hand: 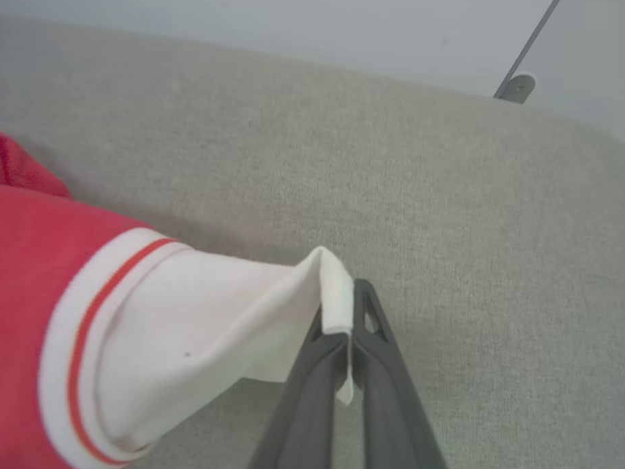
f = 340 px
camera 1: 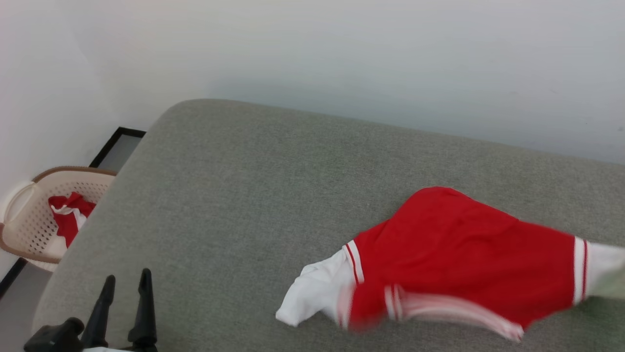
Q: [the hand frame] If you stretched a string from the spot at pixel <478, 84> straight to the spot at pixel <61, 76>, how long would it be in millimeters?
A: 470mm
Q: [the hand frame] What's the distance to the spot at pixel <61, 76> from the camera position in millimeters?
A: 273mm
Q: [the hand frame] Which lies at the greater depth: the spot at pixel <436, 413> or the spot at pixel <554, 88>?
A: the spot at pixel <554, 88>
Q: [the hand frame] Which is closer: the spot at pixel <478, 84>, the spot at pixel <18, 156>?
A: the spot at pixel <18, 156>
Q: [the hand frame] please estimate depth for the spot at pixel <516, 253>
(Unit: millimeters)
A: 226mm
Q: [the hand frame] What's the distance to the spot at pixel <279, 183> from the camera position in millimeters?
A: 235mm
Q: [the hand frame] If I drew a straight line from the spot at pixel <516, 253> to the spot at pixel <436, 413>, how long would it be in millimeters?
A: 123mm
